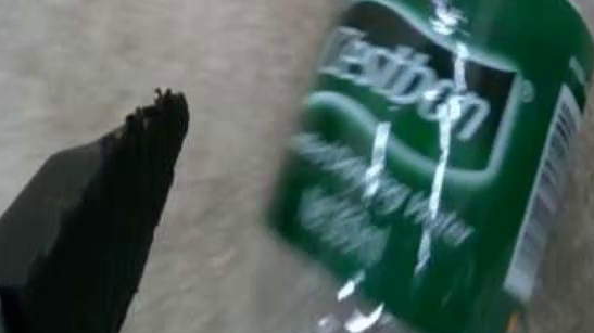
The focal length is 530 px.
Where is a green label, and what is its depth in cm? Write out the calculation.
Pixel: (420, 187)
Opposite edges: (310, 93), (562, 176)
Apparent span = √((562 - 310)² + (176 - 93)²) = 265 px
Real span ≈ 5.9 cm
Distance from the camera = focal length × real span / apparent span = 530 × 5.9 / 265 = 11.8 cm
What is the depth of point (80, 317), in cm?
8.1
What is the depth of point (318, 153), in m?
0.118
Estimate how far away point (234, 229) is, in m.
0.176
